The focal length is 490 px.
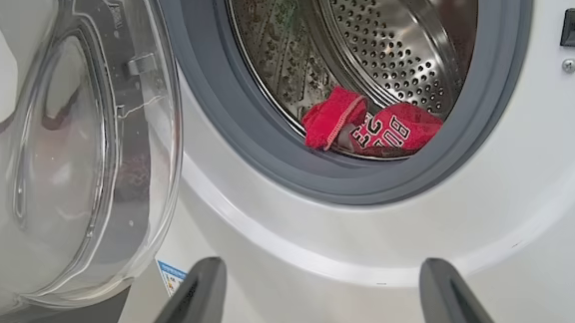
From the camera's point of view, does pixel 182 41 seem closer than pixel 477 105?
No

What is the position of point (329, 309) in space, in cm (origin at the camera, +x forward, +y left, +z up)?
(51.9, -4.5, -16.2)

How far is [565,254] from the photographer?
33.3cm

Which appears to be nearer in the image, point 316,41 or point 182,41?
point 182,41

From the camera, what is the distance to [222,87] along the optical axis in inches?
20.96

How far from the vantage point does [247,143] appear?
0.52m

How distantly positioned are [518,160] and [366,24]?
0.49 meters

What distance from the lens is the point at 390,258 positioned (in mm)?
458

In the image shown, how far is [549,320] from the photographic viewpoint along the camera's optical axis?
362mm

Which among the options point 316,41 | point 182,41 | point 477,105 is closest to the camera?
point 477,105

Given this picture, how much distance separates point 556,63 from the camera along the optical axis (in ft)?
1.02

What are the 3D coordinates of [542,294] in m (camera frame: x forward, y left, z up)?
(0.358, -0.195, -0.101)

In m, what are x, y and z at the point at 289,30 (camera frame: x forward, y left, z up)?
(0.798, -0.003, 0.201)

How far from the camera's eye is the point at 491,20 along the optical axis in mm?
323

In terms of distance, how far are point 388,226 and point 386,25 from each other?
1.390 feet

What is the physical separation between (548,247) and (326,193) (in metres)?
0.20

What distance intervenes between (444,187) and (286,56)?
1.476ft

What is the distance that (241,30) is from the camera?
57.6cm

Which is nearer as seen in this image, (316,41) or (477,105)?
(477,105)

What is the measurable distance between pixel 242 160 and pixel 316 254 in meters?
0.13

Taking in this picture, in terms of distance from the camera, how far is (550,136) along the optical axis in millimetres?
330

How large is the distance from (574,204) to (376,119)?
8.70 inches

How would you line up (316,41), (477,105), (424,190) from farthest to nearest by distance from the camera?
(316,41)
(424,190)
(477,105)
